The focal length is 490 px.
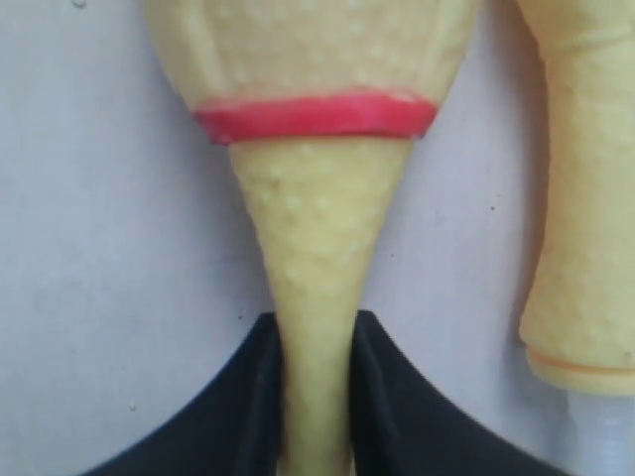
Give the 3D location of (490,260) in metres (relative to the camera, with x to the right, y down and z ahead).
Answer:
(0.055, 0.014, 0.156)

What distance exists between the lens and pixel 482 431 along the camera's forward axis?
69 mm

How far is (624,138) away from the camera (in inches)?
5.03

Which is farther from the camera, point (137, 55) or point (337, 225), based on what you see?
point (137, 55)

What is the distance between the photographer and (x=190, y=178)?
0.135 meters

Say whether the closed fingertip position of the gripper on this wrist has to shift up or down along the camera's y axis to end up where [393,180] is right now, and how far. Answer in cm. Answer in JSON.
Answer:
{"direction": "up", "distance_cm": 3.9}

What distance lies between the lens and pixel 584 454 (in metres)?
0.170

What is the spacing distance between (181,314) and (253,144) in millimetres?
70

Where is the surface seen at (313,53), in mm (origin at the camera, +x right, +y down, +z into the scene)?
(0, -27, 80)

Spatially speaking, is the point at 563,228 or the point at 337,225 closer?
the point at 337,225

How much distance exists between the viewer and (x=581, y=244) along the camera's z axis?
132 mm

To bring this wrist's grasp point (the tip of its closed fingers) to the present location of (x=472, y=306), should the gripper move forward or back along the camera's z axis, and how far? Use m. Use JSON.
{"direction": "forward", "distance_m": 0.036}

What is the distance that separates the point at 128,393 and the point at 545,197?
0.138 m

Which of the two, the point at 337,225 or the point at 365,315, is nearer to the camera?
the point at 337,225

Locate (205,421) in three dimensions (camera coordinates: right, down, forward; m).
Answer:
(-0.016, 0.030, 0.072)

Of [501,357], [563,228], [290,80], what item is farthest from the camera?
[501,357]

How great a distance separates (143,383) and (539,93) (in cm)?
14.6

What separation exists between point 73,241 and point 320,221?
0.077 metres

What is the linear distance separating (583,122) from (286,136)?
0.089 m

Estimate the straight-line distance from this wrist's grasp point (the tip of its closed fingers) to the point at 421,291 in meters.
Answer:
0.047

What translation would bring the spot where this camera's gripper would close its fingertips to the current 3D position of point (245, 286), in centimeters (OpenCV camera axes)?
(-2.0, -1.2, 2.1)

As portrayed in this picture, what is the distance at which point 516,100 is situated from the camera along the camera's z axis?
0.153 metres

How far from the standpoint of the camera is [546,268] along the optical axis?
0.139 meters

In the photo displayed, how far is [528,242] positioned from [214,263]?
0.324ft

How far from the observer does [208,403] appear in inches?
3.07

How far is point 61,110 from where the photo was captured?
0.127 metres

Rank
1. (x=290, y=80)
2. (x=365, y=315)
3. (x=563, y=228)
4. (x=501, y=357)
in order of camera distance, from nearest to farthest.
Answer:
(x=290, y=80) < (x=365, y=315) < (x=563, y=228) < (x=501, y=357)
